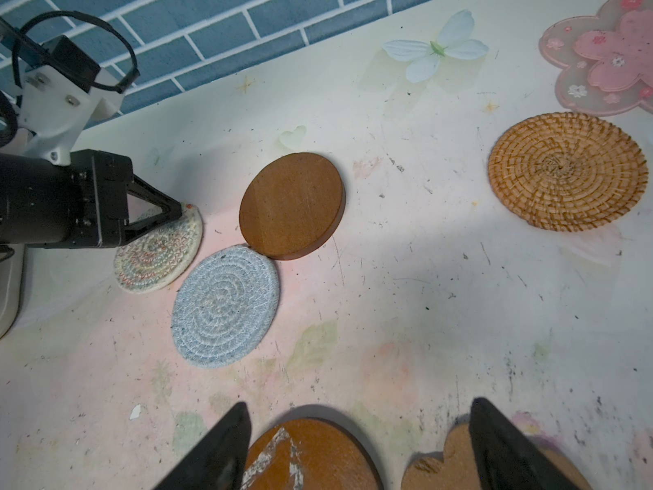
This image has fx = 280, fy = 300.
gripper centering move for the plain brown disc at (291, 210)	2.3 inches to the left, 0.2 inches up
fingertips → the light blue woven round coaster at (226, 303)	7.7 inches
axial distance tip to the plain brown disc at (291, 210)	7.7 inches
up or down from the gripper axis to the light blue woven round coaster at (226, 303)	down
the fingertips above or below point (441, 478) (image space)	above
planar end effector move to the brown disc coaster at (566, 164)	6.7 inches to the right, 1.9 inches up
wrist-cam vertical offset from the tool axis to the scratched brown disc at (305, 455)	4.2 inches down
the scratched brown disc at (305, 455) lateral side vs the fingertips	left
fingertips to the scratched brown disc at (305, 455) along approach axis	1.9 inches
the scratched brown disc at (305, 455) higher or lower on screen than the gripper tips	lower
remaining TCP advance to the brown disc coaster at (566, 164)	6.5 inches
